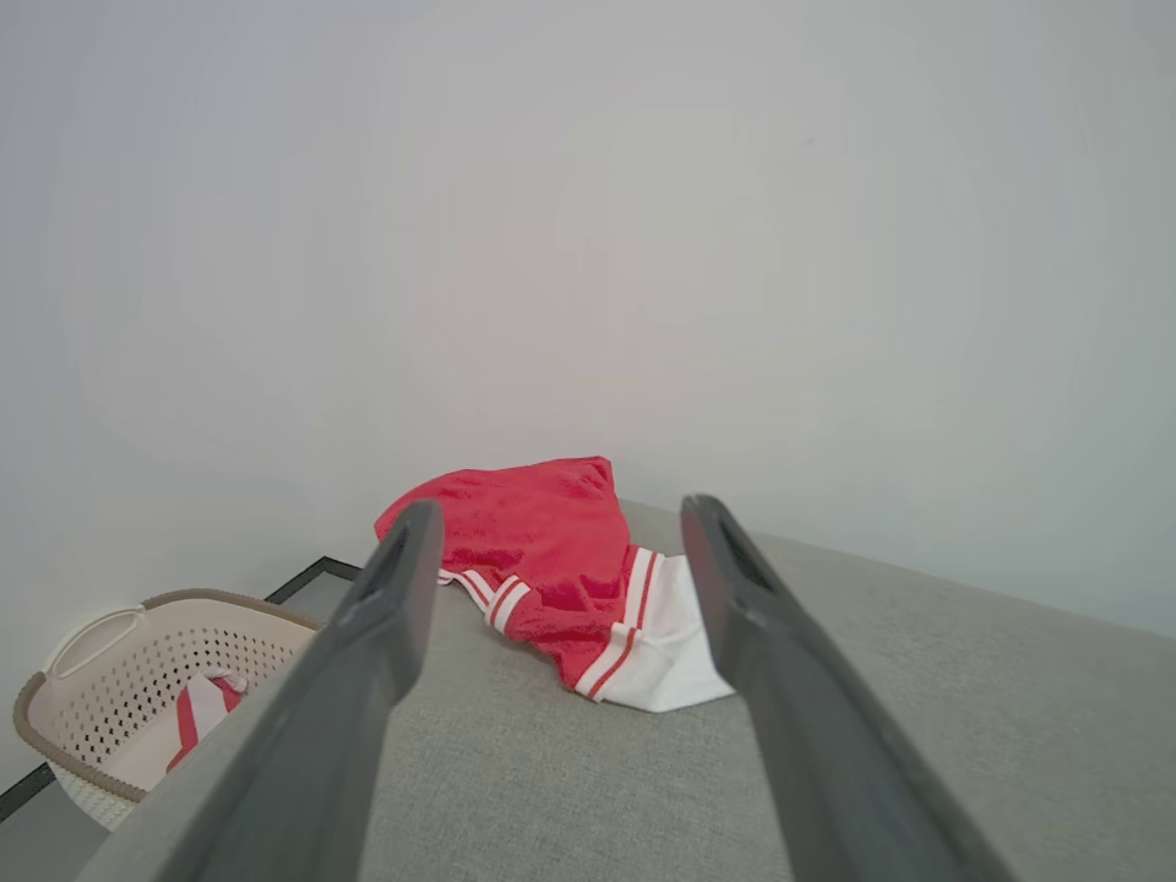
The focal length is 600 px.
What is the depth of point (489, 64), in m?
0.61
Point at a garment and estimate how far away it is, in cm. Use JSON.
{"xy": [575, 592], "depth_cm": 37.0}
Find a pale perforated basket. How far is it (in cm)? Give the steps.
Position in the image: (96, 702)
Edge pixels: (52, 769), (234, 594)
Size in the image = √((234 − 52)² + (769 − 594)²) = 252 px
Actual size ≈ 24.8 cm
Distance = focal length × actual size / size in the image = 600 × 24.8 / 252 = 59.0 cm
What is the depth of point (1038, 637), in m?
0.39
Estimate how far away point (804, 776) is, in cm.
6.1
